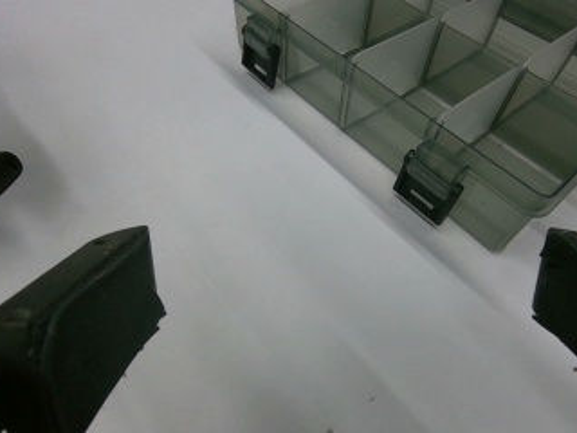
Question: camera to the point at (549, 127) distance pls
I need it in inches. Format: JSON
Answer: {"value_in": 6.9}

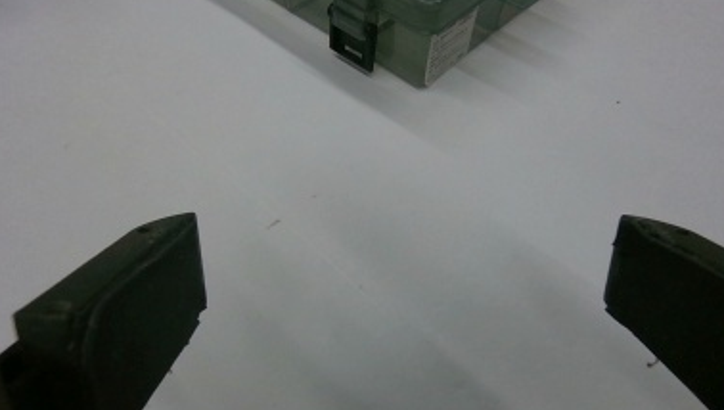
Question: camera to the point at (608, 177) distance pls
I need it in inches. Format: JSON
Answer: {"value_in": 6.8}

